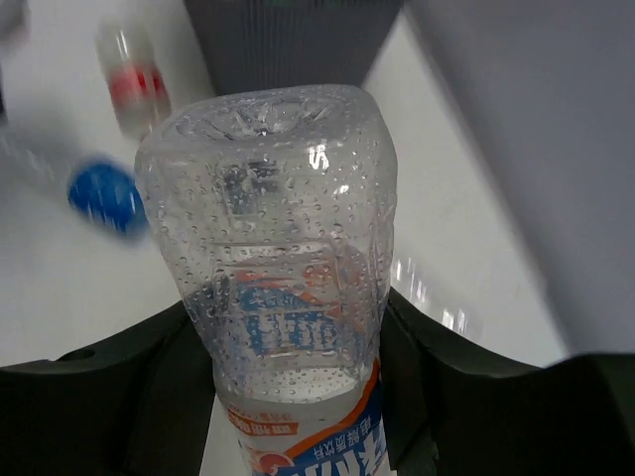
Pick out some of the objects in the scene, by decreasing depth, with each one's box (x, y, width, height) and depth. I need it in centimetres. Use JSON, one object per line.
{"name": "bottle with red label", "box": [96, 21, 75, 119], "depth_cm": 43.2}
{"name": "bottle with blue label", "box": [0, 125, 147, 112], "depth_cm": 39.1}

